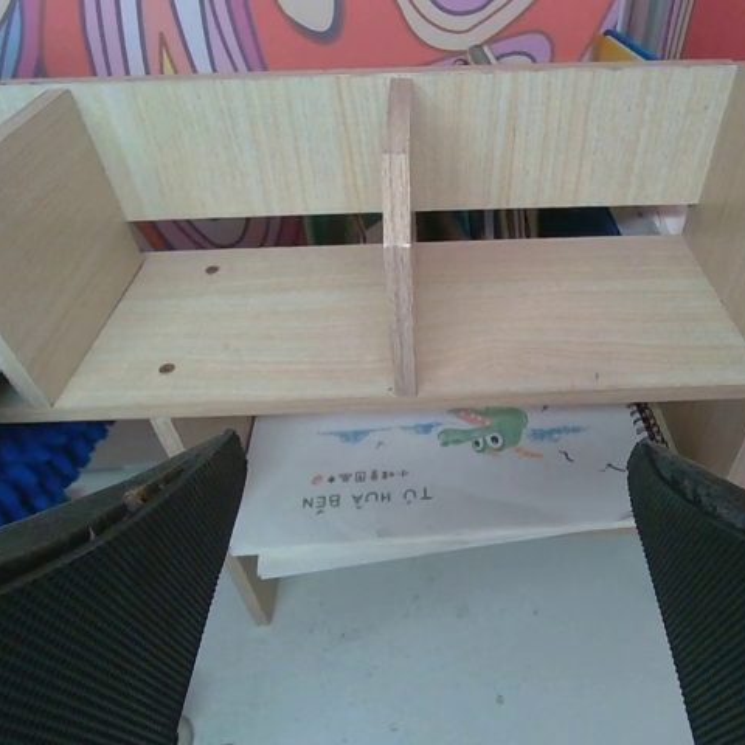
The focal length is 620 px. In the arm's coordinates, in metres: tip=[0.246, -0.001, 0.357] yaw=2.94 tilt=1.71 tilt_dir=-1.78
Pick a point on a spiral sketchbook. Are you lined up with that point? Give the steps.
Spiral sketchbook: pixel (348, 489)
Where the gripper would land if lowered vertically: (444, 646)
Error right in the picture: about -0.066 m
Error up in the picture: about 0.155 m
Picture right, in the arm's axes = (cos(yaw), sin(yaw)) = (cos(2.94), sin(2.94)) = (-0.980, 0.200)
Picture up, in the arm's axes = (-sin(yaw), cos(yaw)) = (-0.200, -0.980)
Move = error right * picture right + error up * picture up = -0.066 * (-0.980, 0.200) + 0.155 * (-0.200, -0.980) = (0.034, -0.165) m
New position = tip + move = (0.246, -0.001) + (0.034, -0.165) = (0.280, -0.166) m
Length of the move = sqrt(0.034^2 + (-0.165)^2) = 0.168 m
Lined up (within 0.02 m)? 0.168 >= 0.02, so no
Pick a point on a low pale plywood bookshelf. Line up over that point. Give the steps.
Low pale plywood bookshelf: pixel (694, 322)
Where the gripper would land if lowered vertically: (444, 646)
Error right in the picture: about 0.142 m
Error up in the picture: about 0.181 m
Picture right, in the arm's axes = (cos(yaw), sin(yaw)) = (cos(2.94), sin(2.94)) = (-0.980, 0.200)
Picture up, in the arm's axes = (-sin(yaw), cos(yaw)) = (-0.200, -0.980)
Move = error right * picture right + error up * picture up = 0.142 * (-0.980, 0.200) + 0.181 * (-0.200, -0.980) = (-0.175, -0.149) m
New position = tip + move = (0.246, -0.001) + (-0.175, -0.149) = (0.071, -0.150) m
Length of the move = sqrt((-0.175)^2 + (-0.149)^2) = 0.230 m
Lined up already (within 0.02 m)? 0.230 >= 0.02, so no
